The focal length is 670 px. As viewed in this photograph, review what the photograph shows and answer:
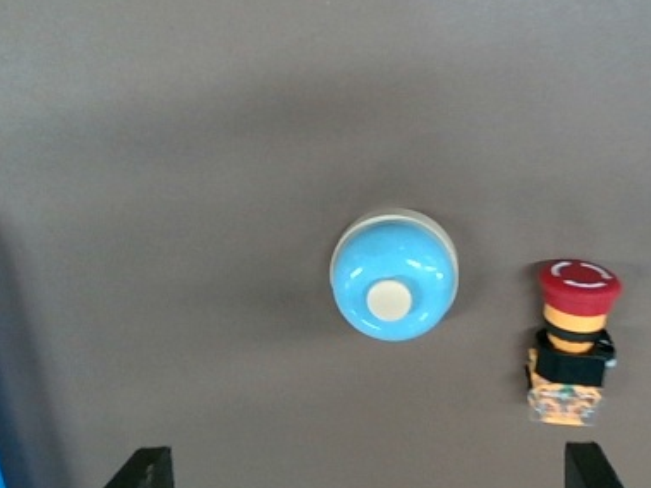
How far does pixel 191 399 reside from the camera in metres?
0.386

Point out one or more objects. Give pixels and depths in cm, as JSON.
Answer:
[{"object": "red-and-yellow push button", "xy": [574, 325], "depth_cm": 30.0}]

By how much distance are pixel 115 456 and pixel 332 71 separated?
0.256 meters

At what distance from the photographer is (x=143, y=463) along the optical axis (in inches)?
5.78

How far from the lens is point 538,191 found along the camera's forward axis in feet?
1.032

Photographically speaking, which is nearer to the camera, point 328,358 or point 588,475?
point 588,475

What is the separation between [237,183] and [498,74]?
13.9 cm

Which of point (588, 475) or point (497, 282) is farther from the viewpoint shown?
point (497, 282)

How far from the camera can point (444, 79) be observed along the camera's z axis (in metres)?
0.307

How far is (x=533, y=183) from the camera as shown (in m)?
0.314

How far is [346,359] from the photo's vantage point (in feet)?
1.187

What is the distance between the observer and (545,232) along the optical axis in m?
0.321

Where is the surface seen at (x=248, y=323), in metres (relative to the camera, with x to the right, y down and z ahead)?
(-0.040, 0.042, 0.365)

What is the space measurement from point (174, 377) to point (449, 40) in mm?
233

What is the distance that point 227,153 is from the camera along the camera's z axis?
1.107 ft

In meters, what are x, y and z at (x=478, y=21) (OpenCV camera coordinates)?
(0.070, -0.102, 0.295)

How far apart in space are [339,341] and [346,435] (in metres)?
0.058

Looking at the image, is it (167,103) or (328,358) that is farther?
(328,358)
